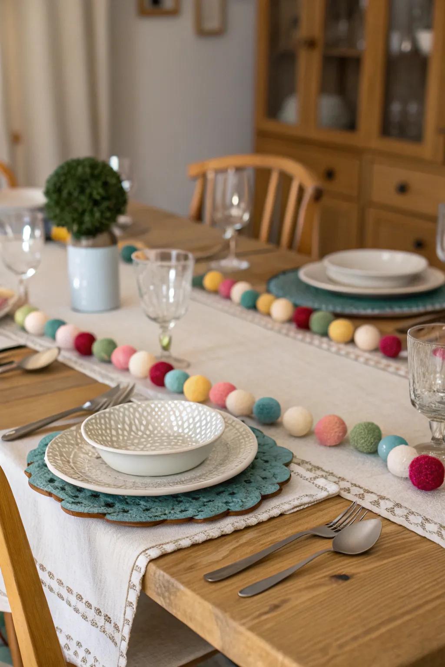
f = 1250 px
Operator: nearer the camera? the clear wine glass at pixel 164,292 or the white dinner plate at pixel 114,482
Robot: the white dinner plate
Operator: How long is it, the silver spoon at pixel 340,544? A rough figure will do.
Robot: 0.2 meters
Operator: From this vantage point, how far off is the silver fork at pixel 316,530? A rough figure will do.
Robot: 1.4 meters
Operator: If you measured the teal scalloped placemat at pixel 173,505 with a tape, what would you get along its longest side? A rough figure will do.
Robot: 0.3 meters
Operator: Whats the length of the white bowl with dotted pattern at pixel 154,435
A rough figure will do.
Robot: 0.2 meters
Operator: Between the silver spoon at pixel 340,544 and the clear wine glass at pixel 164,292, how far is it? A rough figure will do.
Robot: 0.7 meters
